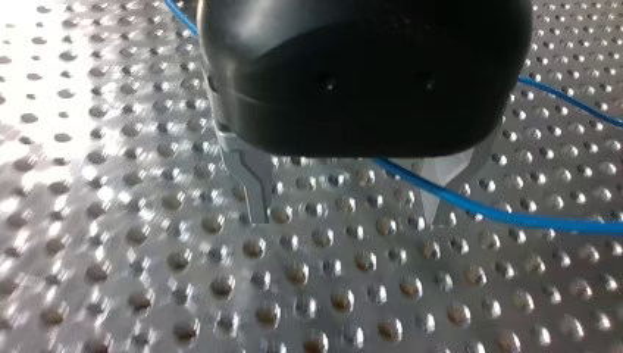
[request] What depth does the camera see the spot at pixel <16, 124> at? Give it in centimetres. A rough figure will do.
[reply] ~20 cm
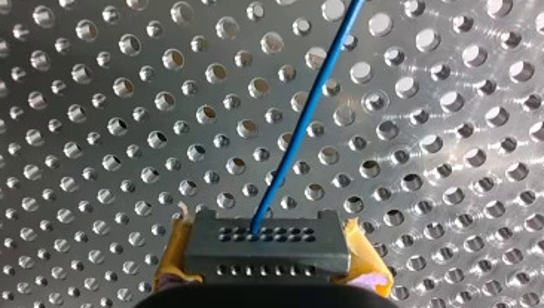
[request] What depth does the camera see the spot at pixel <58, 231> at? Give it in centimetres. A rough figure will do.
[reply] ~24 cm
